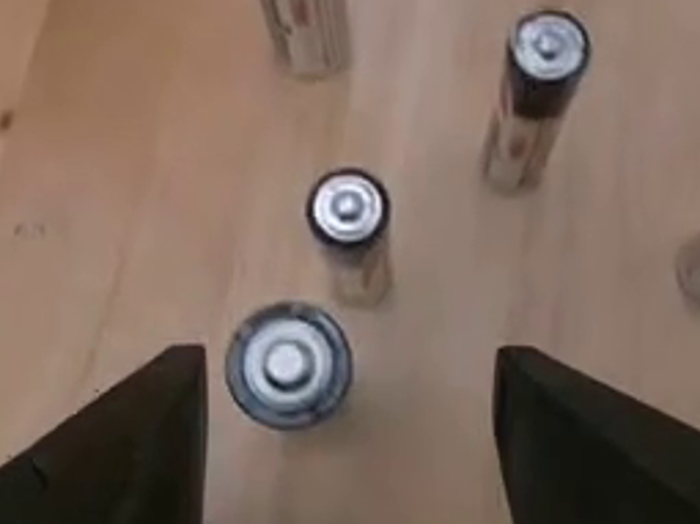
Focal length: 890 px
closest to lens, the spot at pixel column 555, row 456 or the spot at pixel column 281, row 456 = the spot at pixel column 555, row 456
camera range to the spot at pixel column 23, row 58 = 6.2 inches
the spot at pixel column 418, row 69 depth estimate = 6.1 inches
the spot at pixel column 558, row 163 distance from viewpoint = 5.9 inches
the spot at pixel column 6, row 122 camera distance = 6.1 inches
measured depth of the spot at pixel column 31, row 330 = 5.8 inches
